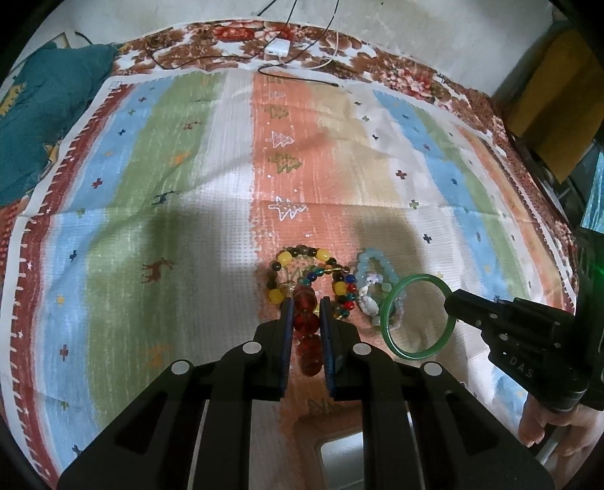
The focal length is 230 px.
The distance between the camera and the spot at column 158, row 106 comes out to 30.0 cm.
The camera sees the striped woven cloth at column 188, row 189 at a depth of 23.0 cm.
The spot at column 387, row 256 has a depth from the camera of 26.3 cm.
